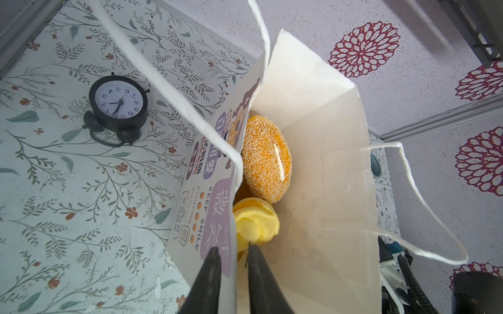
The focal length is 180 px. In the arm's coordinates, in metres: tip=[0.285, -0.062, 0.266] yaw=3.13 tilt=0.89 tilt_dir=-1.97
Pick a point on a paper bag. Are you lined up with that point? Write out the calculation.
Paper bag: at (322, 259)
Where the gripper would land if lowered straight down: (234, 256)
Error right in the image ~ 0.112 m
Error up in the image ~ -0.017 m
Image right, in the arm's axes = (cos(yaw), sin(yaw)) = (cos(3.13), sin(3.13)) = (-1.000, 0.012)
Image up, in the arm's axes = (-sin(yaw), cos(yaw)) = (-0.012, -1.000)
Move = error right * image right + error up * image up = 0.112 * (-1.000, 0.012) + (-0.017) * (-0.012, -1.000) = (-0.112, 0.018) m
Goal = tip + move = (0.285, -0.062) + (-0.112, 0.018) = (0.173, -0.044) m
Length of the move = sqrt((-0.112)**2 + 0.018**2) = 0.113 m
Lined up (within 0.02 m)? 0.113 >= 0.02, so no
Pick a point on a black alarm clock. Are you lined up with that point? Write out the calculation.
Black alarm clock: at (118, 96)
Where the gripper would land if lowered straight down: (234, 256)
Error right in the image ~ -0.118 m
Error up in the image ~ 0.215 m
Image right, in the arm's axes = (cos(yaw), sin(yaw)) = (cos(3.13), sin(3.13)) = (-1.000, 0.012)
Image up, in the arm's axes = (-sin(yaw), cos(yaw)) = (-0.012, -1.000)
Move = error right * image right + error up * image up = -0.118 * (-1.000, 0.012) + 0.215 * (-0.012, -1.000) = (0.115, -0.216) m
Goal = tip + move = (0.285, -0.062) + (0.115, -0.216) = (0.400, -0.278) m
Length of the move = sqrt(0.115**2 + (-0.216)**2) = 0.245 m
Lined up (within 0.02 m)? 0.245 >= 0.02, so no
